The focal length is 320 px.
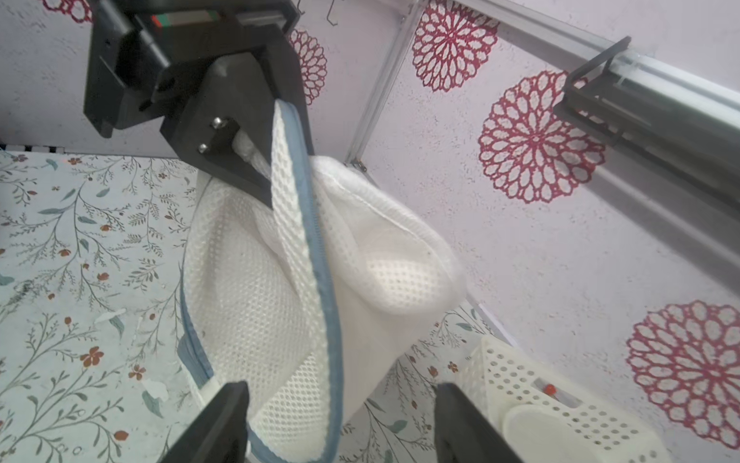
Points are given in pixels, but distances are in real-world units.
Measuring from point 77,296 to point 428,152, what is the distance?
0.668 m

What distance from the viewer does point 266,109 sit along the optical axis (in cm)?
13.8

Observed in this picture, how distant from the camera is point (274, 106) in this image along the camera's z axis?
14.1 centimetres

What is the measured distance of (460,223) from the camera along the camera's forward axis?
0.708 m

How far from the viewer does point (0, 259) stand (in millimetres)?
327

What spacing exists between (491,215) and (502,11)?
0.342 m

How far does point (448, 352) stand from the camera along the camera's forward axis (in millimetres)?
528

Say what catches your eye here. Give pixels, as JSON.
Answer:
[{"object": "laundry bag", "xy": [261, 316]}]

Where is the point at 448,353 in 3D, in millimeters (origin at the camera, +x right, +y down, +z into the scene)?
(119, 176, 525)

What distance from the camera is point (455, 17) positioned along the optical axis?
67.7cm

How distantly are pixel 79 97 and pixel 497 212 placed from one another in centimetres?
78.2

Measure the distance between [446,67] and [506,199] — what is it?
0.296 metres

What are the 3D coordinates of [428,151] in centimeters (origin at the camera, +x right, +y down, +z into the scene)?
(13.1, -17.3, 75.4)

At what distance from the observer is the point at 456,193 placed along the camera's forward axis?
27.93 inches

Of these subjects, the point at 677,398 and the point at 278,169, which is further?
the point at 677,398

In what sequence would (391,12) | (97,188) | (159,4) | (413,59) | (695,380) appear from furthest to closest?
1. (413,59)
2. (391,12)
3. (695,380)
4. (97,188)
5. (159,4)

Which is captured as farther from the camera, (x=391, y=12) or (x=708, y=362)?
(x=391, y=12)

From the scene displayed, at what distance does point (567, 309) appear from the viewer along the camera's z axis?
1.908 feet
